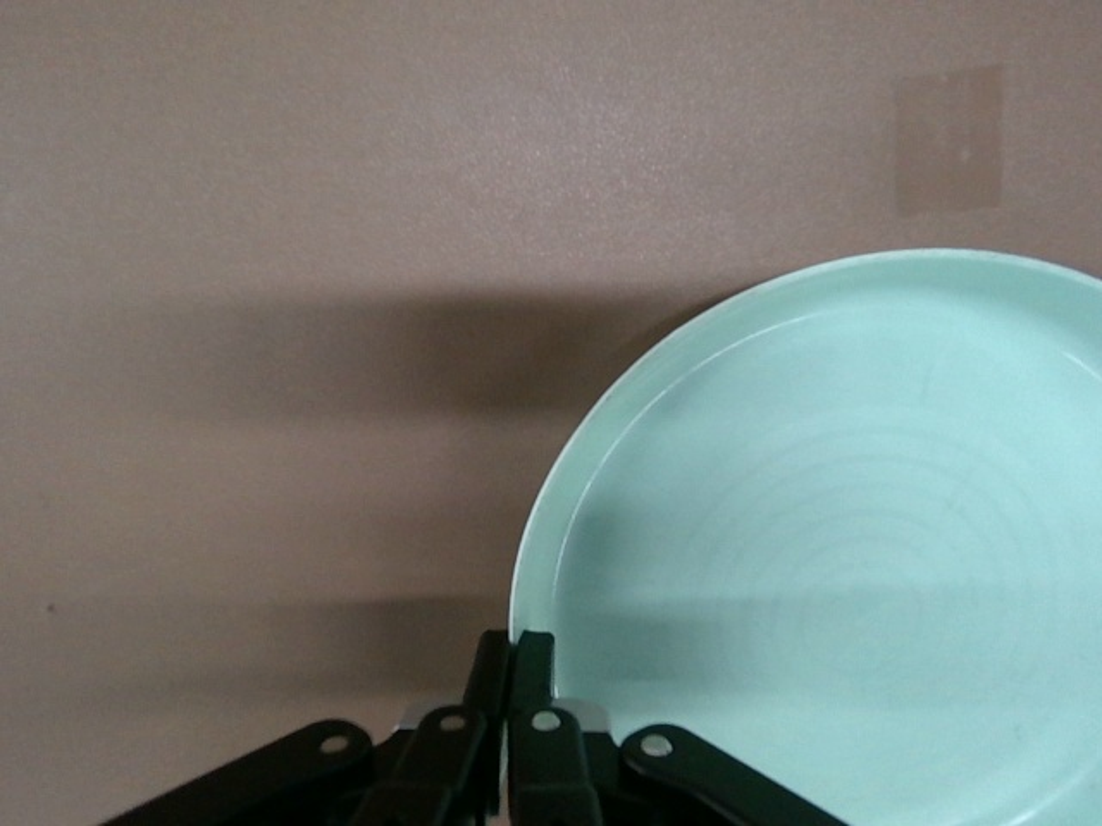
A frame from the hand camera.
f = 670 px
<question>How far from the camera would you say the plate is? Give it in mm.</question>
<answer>172 millimetres</answer>
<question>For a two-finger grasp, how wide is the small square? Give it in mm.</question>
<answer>23 millimetres</answer>
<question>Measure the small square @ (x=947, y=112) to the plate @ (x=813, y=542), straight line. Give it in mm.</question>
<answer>106 millimetres</answer>
